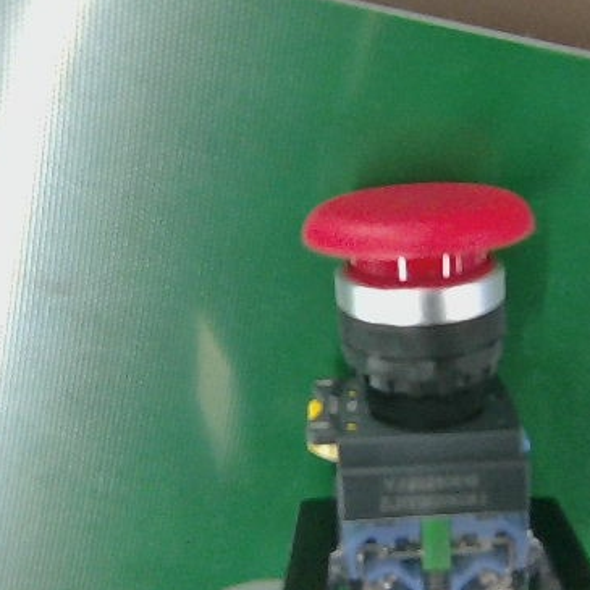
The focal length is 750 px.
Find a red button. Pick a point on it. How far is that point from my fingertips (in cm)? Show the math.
Where the fingertips would meet: pixel (427, 542), depth ≈ 16.0 cm
Red button: pixel (417, 235), depth ≈ 12.4 cm
Forward = object depth − fingertip depth = 12.4 − 16.0 = -3.6 cm
Right of the fingertips ≈ -0.4 cm
Down from the fingertips ≈ -6.4 cm
Distance = √(forward² + right² + down²) = √((-3.6)² + (-0.4)² + (-6.4)²) = 7.4 cm
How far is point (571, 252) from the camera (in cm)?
15.0
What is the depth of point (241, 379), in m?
0.15
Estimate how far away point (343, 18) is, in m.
0.14
